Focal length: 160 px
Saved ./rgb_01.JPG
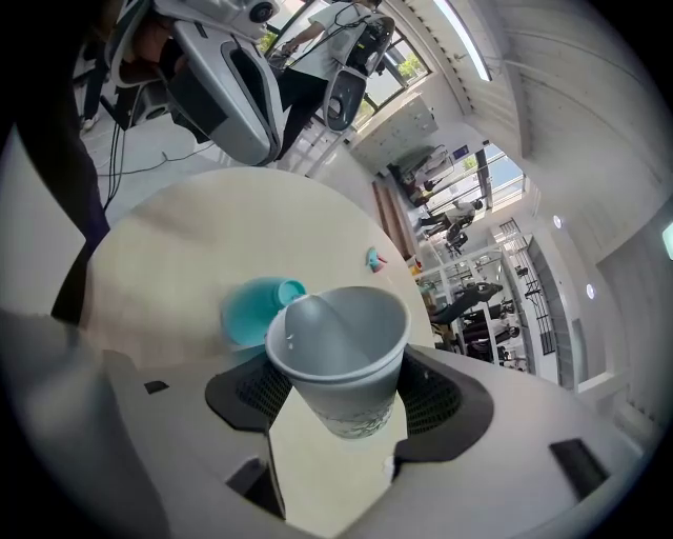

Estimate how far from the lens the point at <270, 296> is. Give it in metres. 0.111 meters
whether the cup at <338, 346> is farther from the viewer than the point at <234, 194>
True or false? false
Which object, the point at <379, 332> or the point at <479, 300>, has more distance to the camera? the point at <479, 300>
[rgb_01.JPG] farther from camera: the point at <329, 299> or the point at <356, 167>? the point at <356, 167>
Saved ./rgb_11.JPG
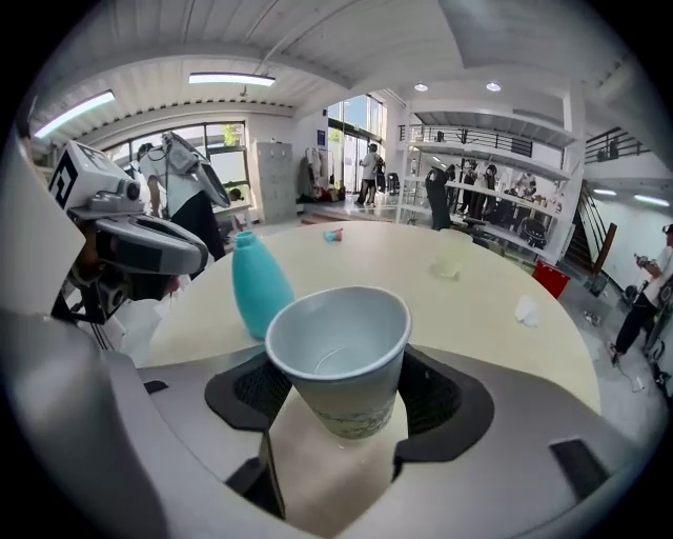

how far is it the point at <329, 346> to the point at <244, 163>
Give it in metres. 4.532 meters
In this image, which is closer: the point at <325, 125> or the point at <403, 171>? the point at <403, 171>
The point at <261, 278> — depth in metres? 0.165 meters
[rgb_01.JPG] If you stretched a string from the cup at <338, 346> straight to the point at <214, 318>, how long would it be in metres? 0.181 meters
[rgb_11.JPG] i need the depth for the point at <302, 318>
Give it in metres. 0.090 meters
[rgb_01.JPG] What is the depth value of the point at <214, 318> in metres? 0.167 meters
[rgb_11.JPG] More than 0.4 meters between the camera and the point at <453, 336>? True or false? false
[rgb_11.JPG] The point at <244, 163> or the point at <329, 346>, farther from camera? the point at <244, 163>
